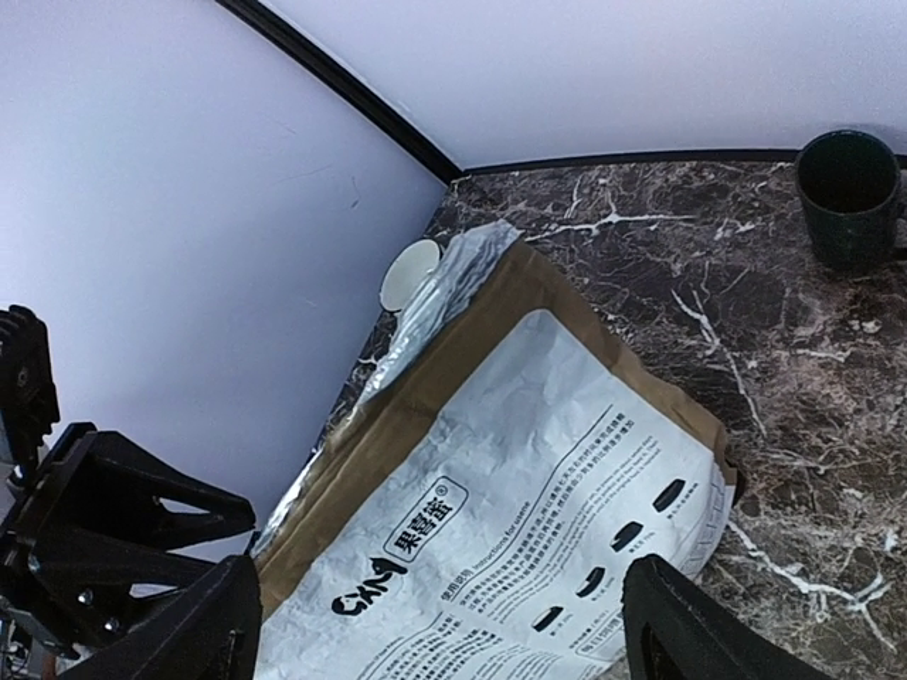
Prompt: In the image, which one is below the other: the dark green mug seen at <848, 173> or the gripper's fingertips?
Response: The gripper's fingertips appear below the dark green mug seen at <848, 173> in the image.

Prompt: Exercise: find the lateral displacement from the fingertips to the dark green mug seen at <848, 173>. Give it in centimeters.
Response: 34 centimeters right, roughly.

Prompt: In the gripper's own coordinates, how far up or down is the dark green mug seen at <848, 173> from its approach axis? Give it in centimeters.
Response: It's 9 centimeters up.

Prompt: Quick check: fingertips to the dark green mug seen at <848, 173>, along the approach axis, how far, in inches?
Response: Approx. 10 inches.

